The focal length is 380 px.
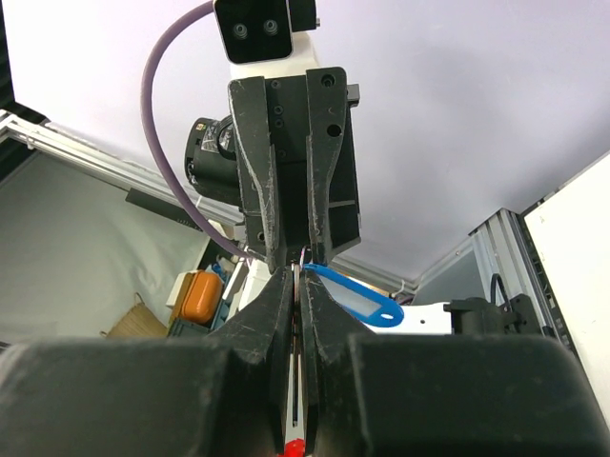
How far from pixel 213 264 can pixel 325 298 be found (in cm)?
296.8

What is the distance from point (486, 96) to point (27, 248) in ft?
9.507

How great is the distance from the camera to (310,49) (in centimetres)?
23.6

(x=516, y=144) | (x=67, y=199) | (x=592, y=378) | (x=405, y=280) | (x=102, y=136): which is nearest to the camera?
(x=592, y=378)

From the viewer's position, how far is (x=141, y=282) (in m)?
2.669

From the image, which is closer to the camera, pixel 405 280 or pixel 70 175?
pixel 405 280

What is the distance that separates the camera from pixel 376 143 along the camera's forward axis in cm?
64.2

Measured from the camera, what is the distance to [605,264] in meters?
0.497

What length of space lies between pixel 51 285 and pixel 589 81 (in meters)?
2.835

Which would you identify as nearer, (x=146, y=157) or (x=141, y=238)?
(x=146, y=157)

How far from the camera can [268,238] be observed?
16.1 cm

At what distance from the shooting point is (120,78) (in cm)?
61.9

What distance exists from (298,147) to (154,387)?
0.647 ft

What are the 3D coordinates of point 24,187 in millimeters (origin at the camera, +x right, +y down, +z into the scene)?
(-2091, -301, 2782)

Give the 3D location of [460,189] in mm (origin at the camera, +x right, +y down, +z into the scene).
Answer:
(291, -69, 690)

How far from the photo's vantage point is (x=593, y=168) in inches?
22.47

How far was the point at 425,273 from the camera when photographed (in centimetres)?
86.8
